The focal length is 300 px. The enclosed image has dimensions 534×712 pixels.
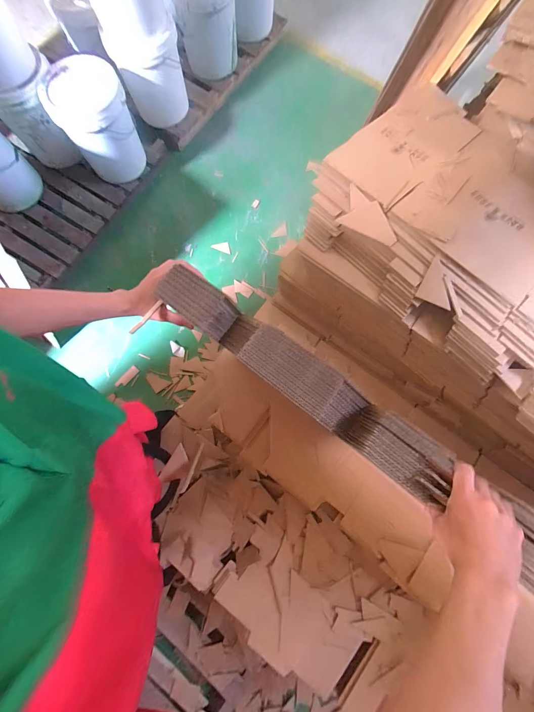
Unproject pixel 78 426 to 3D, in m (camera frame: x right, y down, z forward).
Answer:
(-0.213, 0.079, 0.334)

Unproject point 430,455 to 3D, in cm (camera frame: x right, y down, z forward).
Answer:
(23.0, 14.0, 41.6)

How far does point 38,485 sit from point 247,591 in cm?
79.6

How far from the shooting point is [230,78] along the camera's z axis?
1767 millimetres

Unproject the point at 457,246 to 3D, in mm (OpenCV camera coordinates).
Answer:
(374, -216, 581)

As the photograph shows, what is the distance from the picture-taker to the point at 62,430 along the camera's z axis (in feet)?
0.98

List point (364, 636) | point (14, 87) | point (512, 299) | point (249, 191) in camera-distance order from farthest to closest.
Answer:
point (249, 191) → point (14, 87) → point (364, 636) → point (512, 299)

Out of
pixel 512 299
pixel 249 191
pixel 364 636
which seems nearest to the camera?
pixel 512 299

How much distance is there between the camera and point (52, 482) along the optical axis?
23.1 cm

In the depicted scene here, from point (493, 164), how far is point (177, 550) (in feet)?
4.03

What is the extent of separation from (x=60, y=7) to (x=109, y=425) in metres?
1.96

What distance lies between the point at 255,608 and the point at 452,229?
1019mm

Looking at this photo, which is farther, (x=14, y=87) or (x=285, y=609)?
(x=14, y=87)

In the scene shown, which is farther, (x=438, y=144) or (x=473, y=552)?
(x=438, y=144)

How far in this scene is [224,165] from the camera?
1868 millimetres

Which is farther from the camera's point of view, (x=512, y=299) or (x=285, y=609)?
(x=285, y=609)

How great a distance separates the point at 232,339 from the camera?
0.54 meters

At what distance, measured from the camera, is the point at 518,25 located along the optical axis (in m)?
0.56

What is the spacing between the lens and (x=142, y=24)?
120.4 cm

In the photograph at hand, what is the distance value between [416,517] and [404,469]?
0.41 meters

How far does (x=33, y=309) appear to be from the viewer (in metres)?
0.45

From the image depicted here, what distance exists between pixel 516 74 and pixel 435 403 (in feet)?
2.38

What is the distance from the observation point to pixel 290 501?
0.81m
